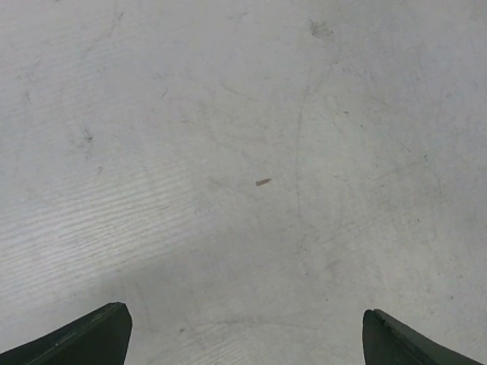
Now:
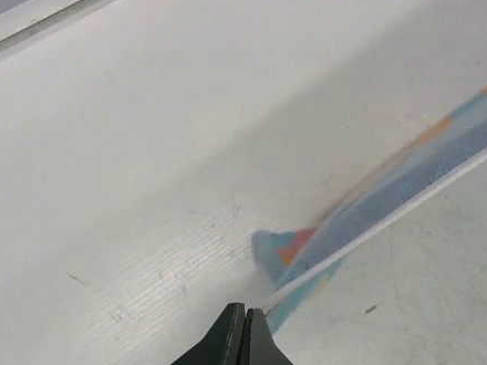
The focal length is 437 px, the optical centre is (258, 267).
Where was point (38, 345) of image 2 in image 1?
out of view
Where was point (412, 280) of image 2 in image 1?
[317, 160]
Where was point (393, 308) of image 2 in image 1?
[289, 187]
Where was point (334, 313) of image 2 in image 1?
[218, 176]
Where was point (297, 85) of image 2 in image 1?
out of view
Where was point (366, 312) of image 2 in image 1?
[257, 184]
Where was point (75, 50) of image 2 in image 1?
out of view
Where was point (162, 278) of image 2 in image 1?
out of view
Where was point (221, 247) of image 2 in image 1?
[89, 57]
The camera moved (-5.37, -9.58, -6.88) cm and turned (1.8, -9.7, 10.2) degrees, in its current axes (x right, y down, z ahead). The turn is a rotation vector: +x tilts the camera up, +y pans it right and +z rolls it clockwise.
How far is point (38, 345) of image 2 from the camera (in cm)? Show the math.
In image 1: out of view, so can't triangulate
Depth ≈ 35.9 cm
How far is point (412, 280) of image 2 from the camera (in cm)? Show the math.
In image 1: (317, 160)
Lens distortion: small
Corrected for the turn = (317, 160) rotated by (-1.8, 9.7, -10.2) degrees = (374, 155)
Shift in y = 155 − 280 = -125 px
Pixels from centre = 155 − 267 = -112 px
Depth = (focal length × move down − pixels from centre × move ahead) ÷ shift = (437 × (-9.58) − (-112) × (-6.88)) ÷ (-125) = (-4186.46 − 770.56) ÷ (-125) = -4957.02 ÷ (-125) = 39.7 cm
